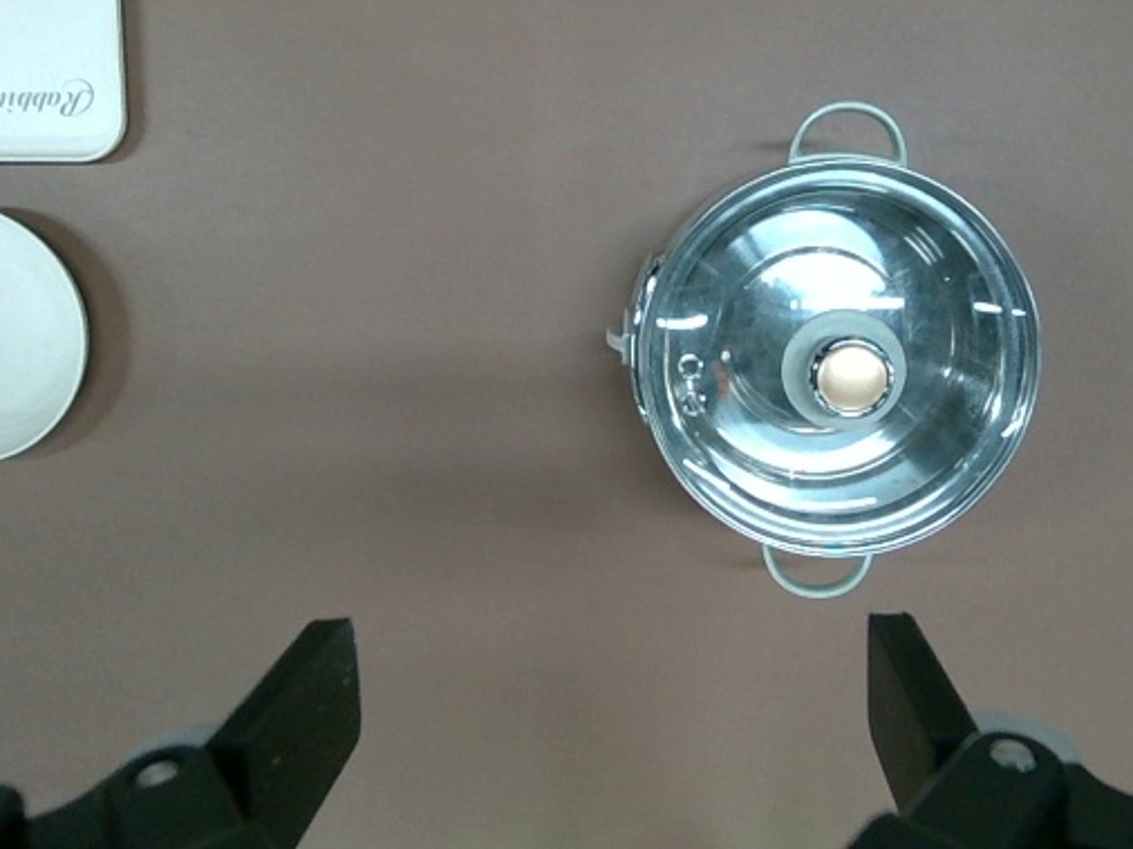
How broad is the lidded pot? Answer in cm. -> 24.4 centimetres
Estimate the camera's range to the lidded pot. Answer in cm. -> 47.1 centimetres
